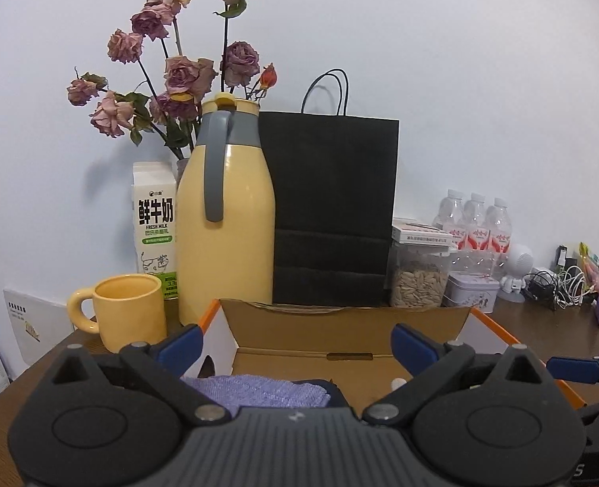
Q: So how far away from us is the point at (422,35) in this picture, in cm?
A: about 50.5 cm
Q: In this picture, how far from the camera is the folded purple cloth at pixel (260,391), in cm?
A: about 22.4 cm
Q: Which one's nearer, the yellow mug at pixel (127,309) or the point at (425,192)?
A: the yellow mug at pixel (127,309)
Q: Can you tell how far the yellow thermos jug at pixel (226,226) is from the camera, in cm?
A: about 34.4 cm
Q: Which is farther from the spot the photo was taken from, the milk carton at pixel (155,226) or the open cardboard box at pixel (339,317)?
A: the milk carton
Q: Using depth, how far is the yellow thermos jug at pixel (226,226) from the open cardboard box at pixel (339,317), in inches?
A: about 6.7 in
